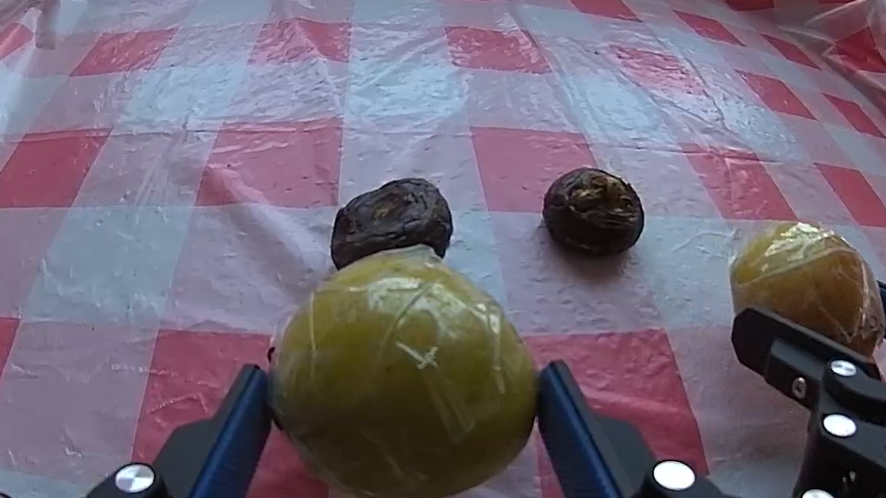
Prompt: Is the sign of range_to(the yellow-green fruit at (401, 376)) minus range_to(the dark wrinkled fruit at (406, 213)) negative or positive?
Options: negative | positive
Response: negative

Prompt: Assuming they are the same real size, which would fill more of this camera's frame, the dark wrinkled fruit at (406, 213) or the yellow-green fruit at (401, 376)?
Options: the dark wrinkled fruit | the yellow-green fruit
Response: the yellow-green fruit

